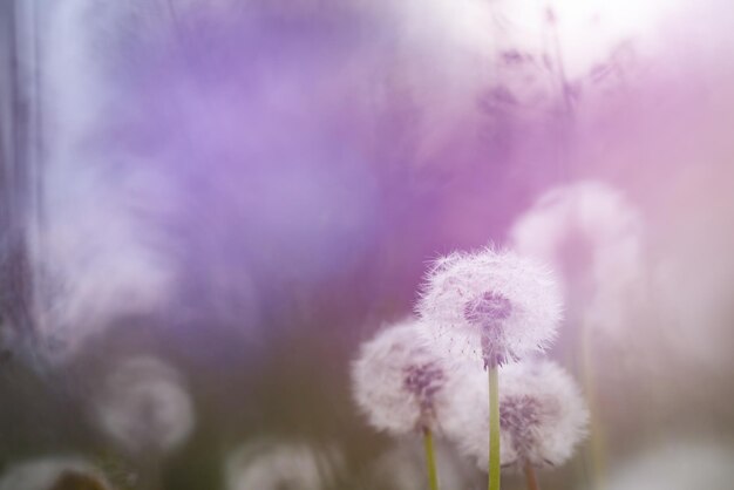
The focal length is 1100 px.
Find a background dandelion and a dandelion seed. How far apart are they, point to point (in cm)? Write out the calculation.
Background dandelion: pixel (522, 416), depth ≈ 33.2 cm
Dandelion seed: pixel (586, 245), depth ≈ 35.5 cm
Gap in the image plane ≈ 5.7 cm
Depth gap = 35.5 - 33.2 = 2.3 cm
Straight-line distance = sqrt(gap in the image plane^2 + depth gap^2) = sqrt(5.7^2 + 2.3^2) = 6.1 cm
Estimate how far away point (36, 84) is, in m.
0.382
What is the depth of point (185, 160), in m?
0.376
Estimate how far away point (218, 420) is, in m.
0.363
